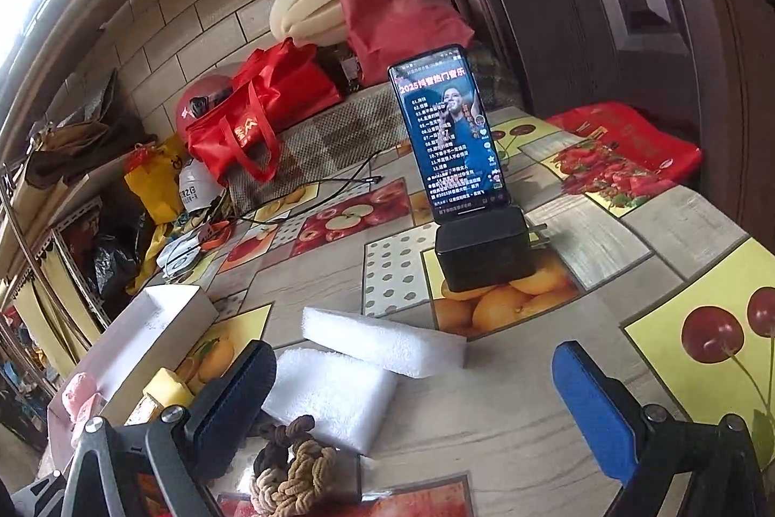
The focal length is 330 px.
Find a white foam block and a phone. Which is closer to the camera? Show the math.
White foam block: pixel (410, 351), depth ≈ 14.7 cm
Phone: pixel (434, 84), depth ≈ 27.4 cm
Depths: 14.7 < 27.4
Closer: white foam block
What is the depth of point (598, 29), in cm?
51.1
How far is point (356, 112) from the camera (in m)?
0.680
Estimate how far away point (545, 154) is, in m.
0.365
